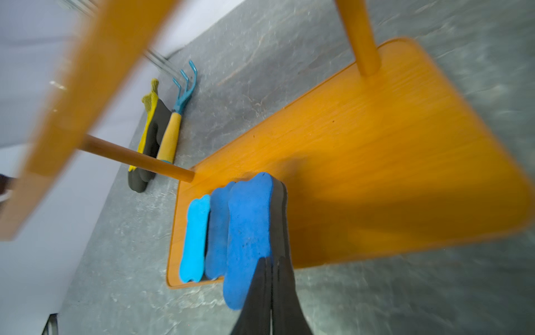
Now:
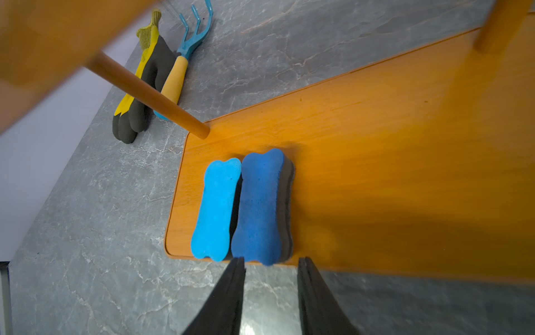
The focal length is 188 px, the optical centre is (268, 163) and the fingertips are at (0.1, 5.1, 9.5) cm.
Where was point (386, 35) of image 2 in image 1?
[315, 70]
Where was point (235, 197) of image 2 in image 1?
[206, 226]
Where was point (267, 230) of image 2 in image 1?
[226, 247]
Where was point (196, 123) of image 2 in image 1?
[182, 171]
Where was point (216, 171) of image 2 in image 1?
[194, 208]
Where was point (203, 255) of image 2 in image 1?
[188, 279]
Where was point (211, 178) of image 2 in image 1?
[191, 214]
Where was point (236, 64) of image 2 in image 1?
[215, 111]
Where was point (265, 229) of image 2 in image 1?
[226, 247]
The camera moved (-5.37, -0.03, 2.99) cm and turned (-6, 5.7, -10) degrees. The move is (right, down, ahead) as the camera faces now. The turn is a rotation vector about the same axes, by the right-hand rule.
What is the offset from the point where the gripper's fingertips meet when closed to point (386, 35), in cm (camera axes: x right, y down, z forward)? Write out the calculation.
Same point in image 1: (315, 70)
Lens distortion: small
Corrected for the turn = (315, 70) rotated by (6, -5.7, 10) degrees = (315, 55)
Disparity in x = 315 - 386 = -71 px
Pixels from centre = 315 - 268 = 47 px
Depth = (focal length * move right - pixels from centre * move ahead) / disparity = (188 * (-5.37) - 47 * 2.99) / (-71) = (-1009.56 - 140.53) / (-71) = -1150.09 / (-71) = 16.2 cm
Right of the camera: about 10.2 cm
Down from the camera: about -10.2 cm
From the fingertips = (right, down, depth) - fingertips = (10.2, -10.2, 16.2) - (0.1, 5.1, 9.5) = (10.1, -15.3, 6.7) cm
Would closing now pinch that exact spot? no
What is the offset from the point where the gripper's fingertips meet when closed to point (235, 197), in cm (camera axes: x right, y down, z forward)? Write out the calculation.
Same point in image 1: (206, 226)
Lens distortion: small
Corrected for the turn = (206, 226) rotated by (6, -5.7, 10) degrees = (178, 194)
Disparity in x = 178 - 235 = -57 px
Pixels from centre = 178 - 268 = -90 px
Depth = (focal length * move right - pixels from centre * move ahead) / disparity = (188 * (-5.37) - (-90) * 2.99) / (-57) = (-1009.56 - (-269.1)) / (-57) = -740.46 / (-57) = 13.0 cm
Right of the camera: about -2.3 cm
Down from the camera: about 2.2 cm
From the fingertips = (right, down, depth) - fingertips = (-2.3, 2.2, 13.0) - (0.1, 5.1, 9.5) = (-2.4, -2.9, 3.5) cm
Would closing now pinch that exact spot? no
